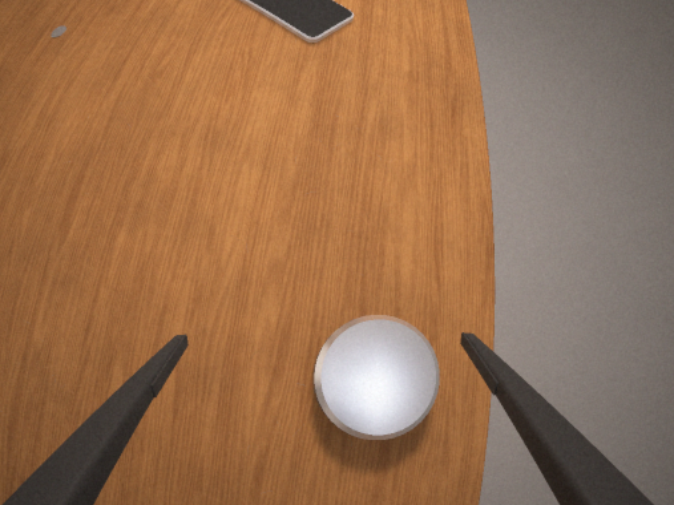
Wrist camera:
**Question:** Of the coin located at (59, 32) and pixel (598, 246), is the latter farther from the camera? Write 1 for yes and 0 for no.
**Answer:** 1

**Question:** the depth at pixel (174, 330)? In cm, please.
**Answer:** Roughly 28.1 centimeters from the viewpoint.

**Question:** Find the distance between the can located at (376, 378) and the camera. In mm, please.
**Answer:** It's 253 millimeters away.

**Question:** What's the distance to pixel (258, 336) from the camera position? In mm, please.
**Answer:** About 287 millimeters from the camera.

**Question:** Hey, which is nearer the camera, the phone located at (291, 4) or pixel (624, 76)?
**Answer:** That would be the phone located at (291, 4).

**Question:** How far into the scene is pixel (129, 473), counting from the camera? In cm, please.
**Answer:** 24.1 centimeters or so.

